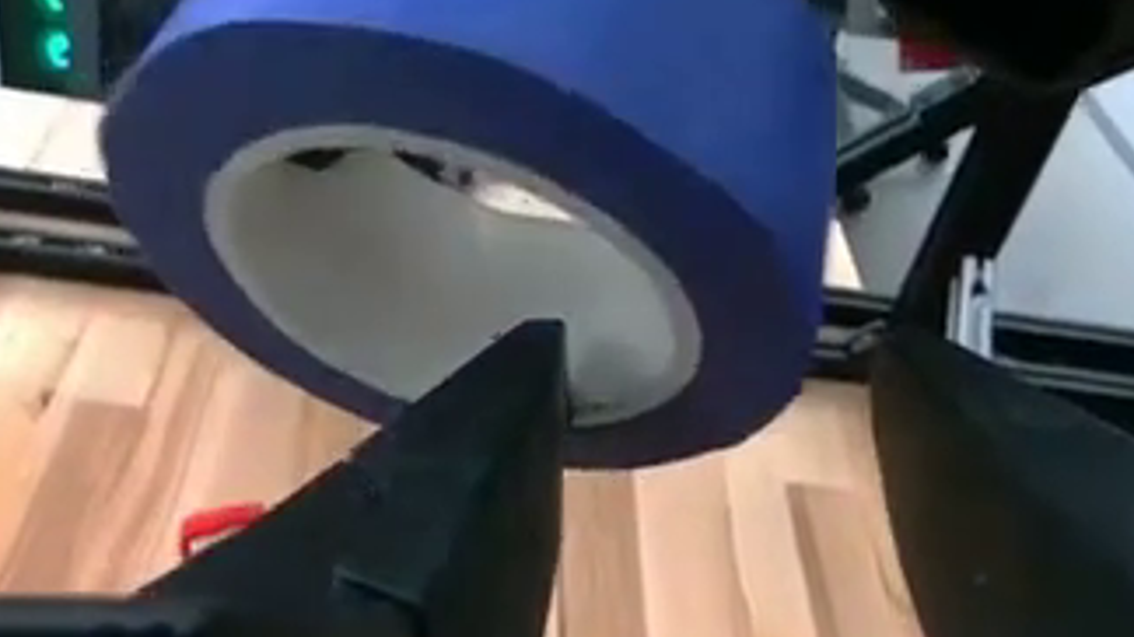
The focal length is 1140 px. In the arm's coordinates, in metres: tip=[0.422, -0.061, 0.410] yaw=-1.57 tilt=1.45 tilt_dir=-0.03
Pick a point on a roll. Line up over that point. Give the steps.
Roll: at (491, 113)
Going straight down, the gripper lands at: (725, 393)
Offset right in the image ≈ -0.027 m
Offset up in the image ≈ -0.016 m, ignoring height (the point only appears above the landing spot because of the viewpoint)
Image right, in the arm's axes = (cos(yaw), sin(yaw)) = (cos(-1.57), sin(-1.57)) = (0.001, -1.000)
Image up, in the arm's axes = (-sin(yaw), cos(yaw)) = (1.000, 0.001)
Move = offset right × image right + offset up × image up = -0.027 × (0.001, -1.000) + (-0.016) × (1.000, 0.001) = (-0.016, 0.027) m
Goal = tip + move = (0.422, -0.061) + (-0.016, 0.027) = (0.406, -0.034) m
Length of the move = √((-0.016)² + 0.027²) = 0.031 m
Lined up to begin with (within 0.02 m)? 0.031 ≥ 0.02, so no
